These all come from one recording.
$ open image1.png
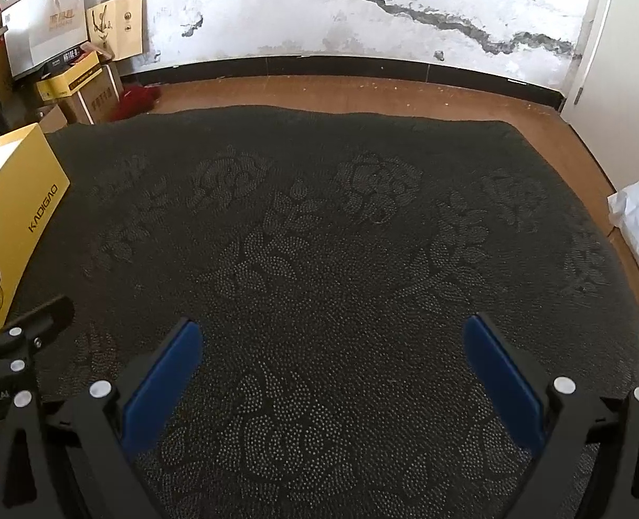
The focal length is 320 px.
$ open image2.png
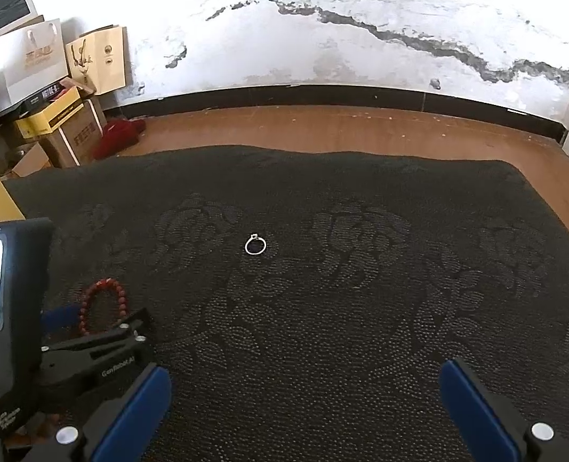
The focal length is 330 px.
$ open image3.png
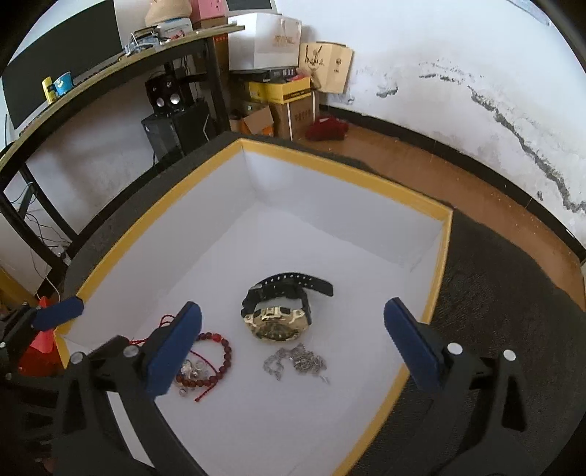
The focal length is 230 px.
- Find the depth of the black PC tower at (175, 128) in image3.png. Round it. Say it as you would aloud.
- Seventy-seven centimetres
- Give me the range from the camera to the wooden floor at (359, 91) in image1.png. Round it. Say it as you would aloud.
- One hundred twenty-eight centimetres
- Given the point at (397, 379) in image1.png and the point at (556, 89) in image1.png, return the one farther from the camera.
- The point at (556, 89) in image1.png
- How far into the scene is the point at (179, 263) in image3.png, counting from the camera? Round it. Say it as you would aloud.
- Twenty-four centimetres
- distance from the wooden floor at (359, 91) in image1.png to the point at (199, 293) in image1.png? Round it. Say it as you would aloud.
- One hundred thirty-one centimetres
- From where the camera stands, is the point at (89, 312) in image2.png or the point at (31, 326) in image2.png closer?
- The point at (31, 326) in image2.png
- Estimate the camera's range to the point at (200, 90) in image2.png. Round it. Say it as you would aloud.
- One hundred fifty centimetres
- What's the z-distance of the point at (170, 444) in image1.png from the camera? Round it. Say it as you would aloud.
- Eighteen centimetres
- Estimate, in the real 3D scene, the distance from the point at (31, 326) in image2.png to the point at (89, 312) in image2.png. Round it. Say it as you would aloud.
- Fifteen centimetres
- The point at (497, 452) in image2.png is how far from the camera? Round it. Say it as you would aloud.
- Six centimetres
